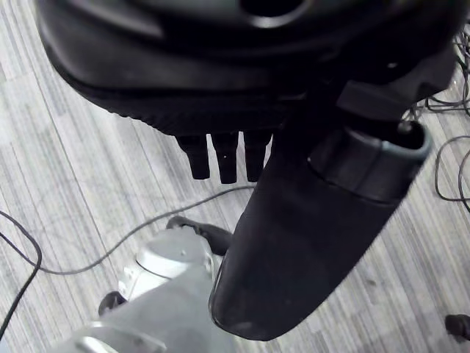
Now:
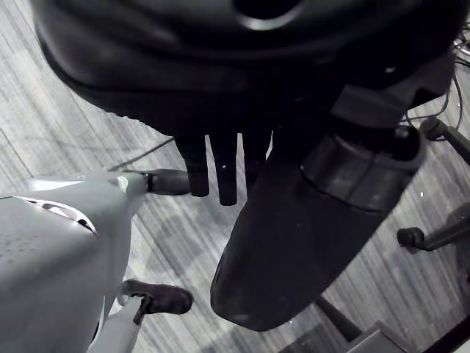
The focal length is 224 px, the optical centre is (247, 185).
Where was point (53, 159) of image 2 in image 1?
[113, 200]
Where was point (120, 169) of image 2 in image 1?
[171, 215]
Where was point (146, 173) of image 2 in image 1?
[196, 224]
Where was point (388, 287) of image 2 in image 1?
out of view
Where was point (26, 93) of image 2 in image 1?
[100, 136]
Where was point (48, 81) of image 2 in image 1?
[122, 129]
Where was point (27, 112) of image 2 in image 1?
[98, 154]
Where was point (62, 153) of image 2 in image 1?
[122, 195]
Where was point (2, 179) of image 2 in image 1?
[61, 212]
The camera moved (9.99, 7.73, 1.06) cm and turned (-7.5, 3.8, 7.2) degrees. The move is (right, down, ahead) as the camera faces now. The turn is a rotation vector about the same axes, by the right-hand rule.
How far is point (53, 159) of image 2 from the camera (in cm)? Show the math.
Match in image 1: (113, 200)
Lens distortion: small
Corrected for the turn = (113, 200) rotated by (7.5, -3.8, -7.2) degrees = (94, 189)
Disparity in x = 94 − 53 = 41 px
Pixels from centre = 94 − 247 = -153 px
Depth = (focal length × move right − pixels from centre × move ahead) / disparity = (224 × 9.99 − (-153) × 1.06) / 41 = (2237.76 − (-162.18)) / 41 = 2399.94 / 41 = 58.5 cm
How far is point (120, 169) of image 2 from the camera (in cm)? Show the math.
Match in image 1: (171, 215)
Lens distortion: small
Corrected for the turn = (171, 215) rotated by (7.5, -3.8, -7.2) degrees = (158, 196)
Disparity in x = 158 − 120 = 38 px
Pixels from centre = 158 − 247 = -89 px
Depth = (focal length × move right − pixels from centre × move ahead) / disparity = (224 × 9.99 − (-89) × 1.06) / 38 = (2237.76 − (-94.34)) / 38 = 2332.1 / 38 = 61.4 cm
